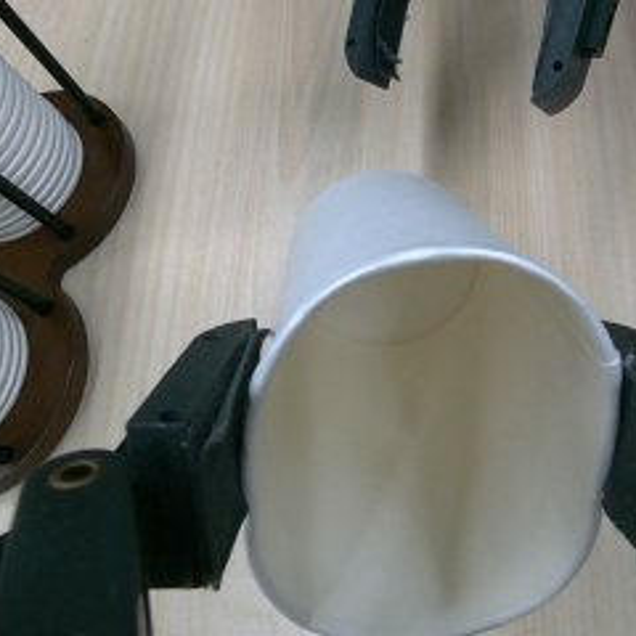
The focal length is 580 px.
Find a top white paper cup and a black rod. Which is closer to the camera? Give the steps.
Top white paper cup: pixel (435, 388), depth ≈ 14.9 cm
Black rod: pixel (38, 51), depth ≈ 24.5 cm
Compare the depths: 14.9 < 24.5
Answer: top white paper cup
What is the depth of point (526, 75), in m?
0.261
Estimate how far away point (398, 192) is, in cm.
11.1
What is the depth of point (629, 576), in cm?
18.8
